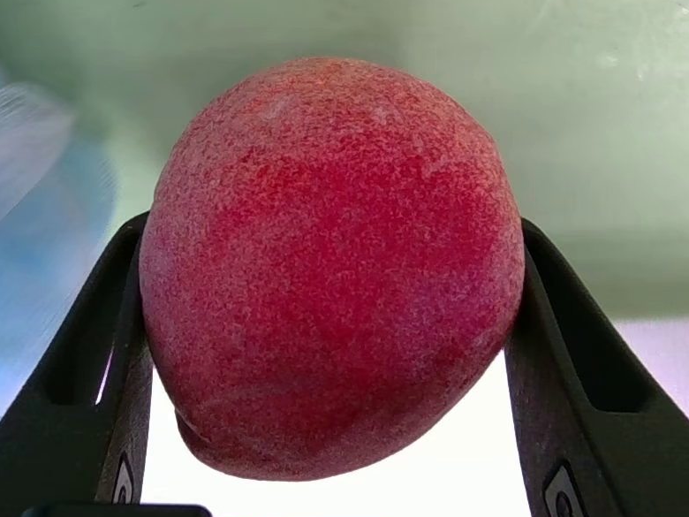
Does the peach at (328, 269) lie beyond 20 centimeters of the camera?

No.

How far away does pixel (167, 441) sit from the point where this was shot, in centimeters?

23.9 centimeters.

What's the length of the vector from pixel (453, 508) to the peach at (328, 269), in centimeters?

19.9 centimeters.

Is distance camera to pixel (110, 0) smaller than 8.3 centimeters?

No.

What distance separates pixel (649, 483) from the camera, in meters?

0.080 meters.

